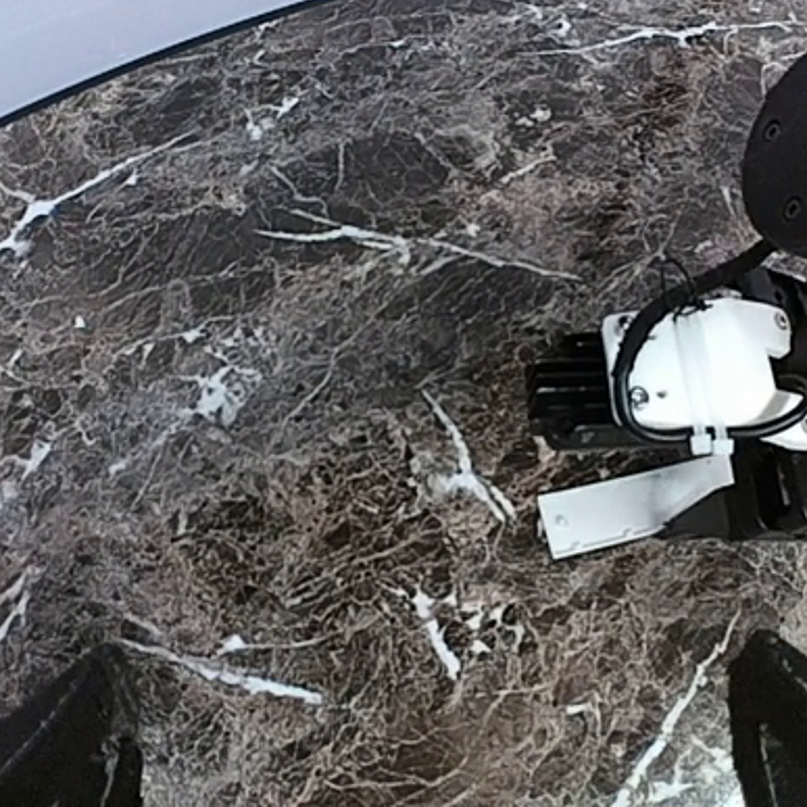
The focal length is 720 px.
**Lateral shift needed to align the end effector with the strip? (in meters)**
Right 0.084m

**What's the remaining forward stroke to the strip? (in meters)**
0.179m

